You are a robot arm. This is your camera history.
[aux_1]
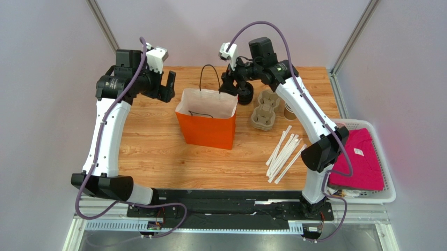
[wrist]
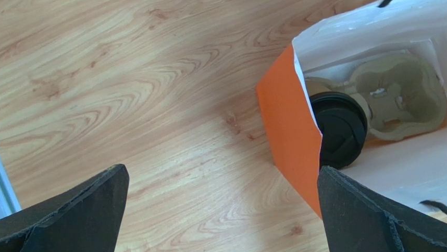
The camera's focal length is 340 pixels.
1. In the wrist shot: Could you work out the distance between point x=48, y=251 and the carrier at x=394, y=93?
457mm
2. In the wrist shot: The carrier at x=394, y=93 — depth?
444mm
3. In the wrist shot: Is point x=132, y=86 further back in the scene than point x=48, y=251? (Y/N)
Y
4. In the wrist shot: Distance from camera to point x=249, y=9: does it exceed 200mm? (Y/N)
Y
